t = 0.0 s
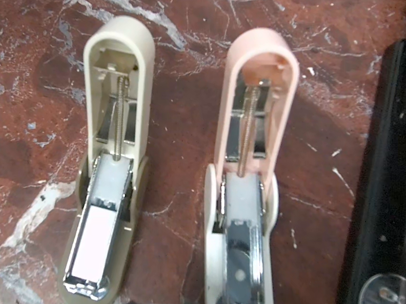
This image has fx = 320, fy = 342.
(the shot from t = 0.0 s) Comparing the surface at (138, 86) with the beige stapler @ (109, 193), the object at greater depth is the beige stapler @ (109, 193).
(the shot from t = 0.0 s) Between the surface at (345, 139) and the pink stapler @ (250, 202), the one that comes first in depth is the pink stapler @ (250, 202).
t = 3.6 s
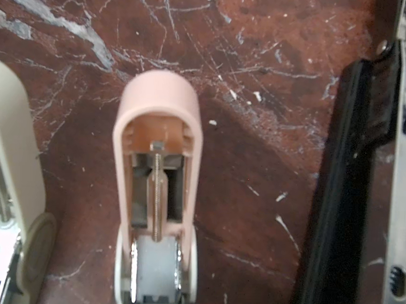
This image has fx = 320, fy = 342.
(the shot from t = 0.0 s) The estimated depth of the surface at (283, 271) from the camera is 153 millimetres.
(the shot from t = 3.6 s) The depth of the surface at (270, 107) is 158 millimetres.
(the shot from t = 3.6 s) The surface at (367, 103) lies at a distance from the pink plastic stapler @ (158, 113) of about 109 millimetres.
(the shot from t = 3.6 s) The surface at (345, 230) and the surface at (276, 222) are 25 millimetres apart.
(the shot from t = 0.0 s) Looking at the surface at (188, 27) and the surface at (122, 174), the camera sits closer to the surface at (122, 174).
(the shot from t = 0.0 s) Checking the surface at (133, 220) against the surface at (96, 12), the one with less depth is the surface at (133, 220).
